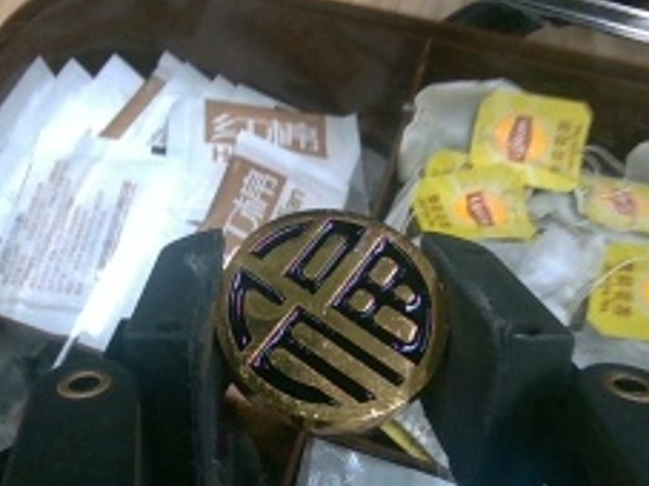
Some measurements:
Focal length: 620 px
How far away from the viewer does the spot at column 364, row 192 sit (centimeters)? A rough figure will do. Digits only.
22

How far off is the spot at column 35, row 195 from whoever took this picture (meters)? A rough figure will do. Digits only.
0.19

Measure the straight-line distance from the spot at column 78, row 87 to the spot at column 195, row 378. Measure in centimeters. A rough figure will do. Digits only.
17

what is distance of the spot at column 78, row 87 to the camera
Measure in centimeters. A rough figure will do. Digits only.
21

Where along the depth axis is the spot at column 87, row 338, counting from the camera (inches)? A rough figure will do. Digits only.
6

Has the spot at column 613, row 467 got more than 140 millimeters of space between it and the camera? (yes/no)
no

